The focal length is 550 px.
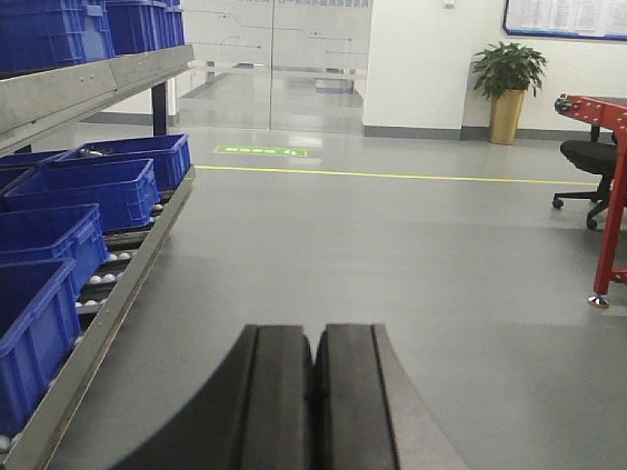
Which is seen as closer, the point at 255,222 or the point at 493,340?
the point at 493,340

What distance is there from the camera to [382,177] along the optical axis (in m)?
3.918

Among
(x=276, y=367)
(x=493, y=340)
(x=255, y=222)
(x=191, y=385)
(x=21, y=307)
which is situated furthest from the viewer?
(x=255, y=222)

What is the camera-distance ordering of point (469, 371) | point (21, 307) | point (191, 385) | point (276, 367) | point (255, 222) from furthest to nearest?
point (255, 222), point (469, 371), point (191, 385), point (21, 307), point (276, 367)

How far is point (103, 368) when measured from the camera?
5.469ft

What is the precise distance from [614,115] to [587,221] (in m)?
1.133

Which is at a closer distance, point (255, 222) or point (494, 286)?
point (494, 286)

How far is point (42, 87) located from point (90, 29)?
0.520 metres

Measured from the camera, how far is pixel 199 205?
3.124m

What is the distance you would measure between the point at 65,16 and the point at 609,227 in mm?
2014

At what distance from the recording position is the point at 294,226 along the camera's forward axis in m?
2.887

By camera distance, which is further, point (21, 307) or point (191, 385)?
point (191, 385)

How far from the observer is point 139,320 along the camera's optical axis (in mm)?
1931

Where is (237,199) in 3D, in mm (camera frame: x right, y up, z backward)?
(-458, 216, -3271)

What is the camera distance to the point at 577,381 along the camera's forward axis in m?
1.757

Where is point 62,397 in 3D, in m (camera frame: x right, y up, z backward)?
(-0.465, -0.301, -1.029)

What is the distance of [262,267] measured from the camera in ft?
7.839

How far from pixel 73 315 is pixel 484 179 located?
11.049 ft

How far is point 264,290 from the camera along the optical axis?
7.182ft

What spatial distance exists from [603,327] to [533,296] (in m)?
0.284

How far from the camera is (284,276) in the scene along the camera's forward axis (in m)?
2.318

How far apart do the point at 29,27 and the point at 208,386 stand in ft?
4.525

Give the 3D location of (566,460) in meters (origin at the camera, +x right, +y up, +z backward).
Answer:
(0.645, -0.574, -1.442)
